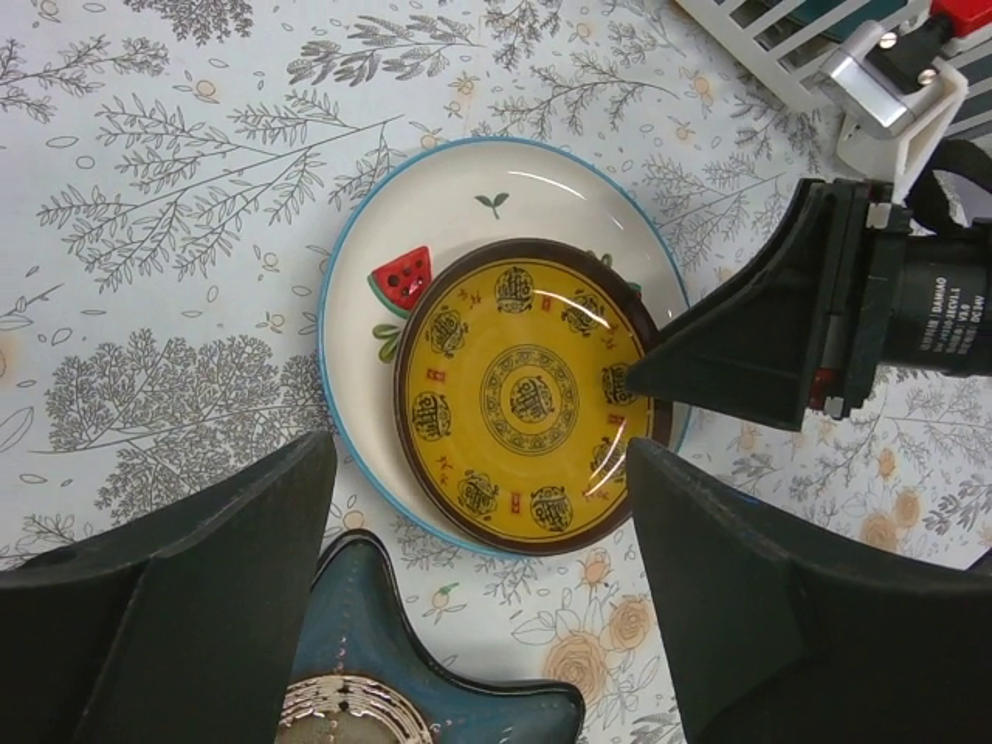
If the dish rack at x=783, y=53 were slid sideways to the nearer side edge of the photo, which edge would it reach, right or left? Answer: Right
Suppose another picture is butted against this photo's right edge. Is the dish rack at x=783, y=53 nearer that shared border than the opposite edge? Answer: Yes
